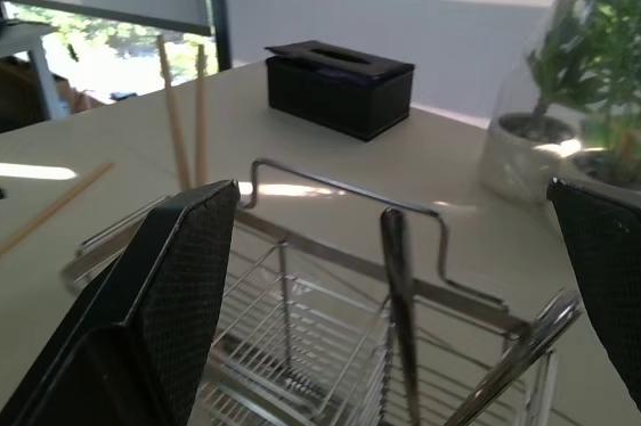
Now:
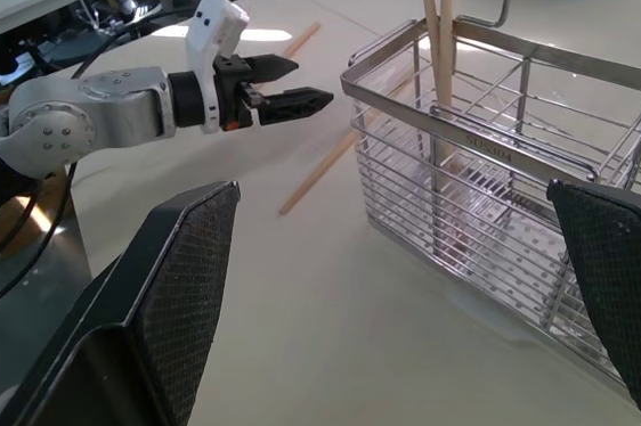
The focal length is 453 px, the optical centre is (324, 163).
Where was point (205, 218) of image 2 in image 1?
on the gripper
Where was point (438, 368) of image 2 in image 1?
out of view
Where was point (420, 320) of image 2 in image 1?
out of view
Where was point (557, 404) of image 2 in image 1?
out of view
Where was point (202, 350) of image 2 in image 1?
on the gripper
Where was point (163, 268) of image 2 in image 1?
on the gripper
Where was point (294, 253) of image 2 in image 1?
out of view
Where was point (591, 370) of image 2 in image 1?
out of view
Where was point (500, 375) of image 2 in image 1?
out of view
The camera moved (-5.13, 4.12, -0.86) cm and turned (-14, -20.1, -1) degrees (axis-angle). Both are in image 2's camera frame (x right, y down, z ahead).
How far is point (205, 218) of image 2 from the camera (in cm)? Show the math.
Same point in image 1: it moves with the camera, so can't triangulate
Depth by eye ≈ 8.2 cm
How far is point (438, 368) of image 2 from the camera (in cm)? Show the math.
Same point in image 1: out of view, so can't triangulate
Depth by eye ≈ 26.6 cm
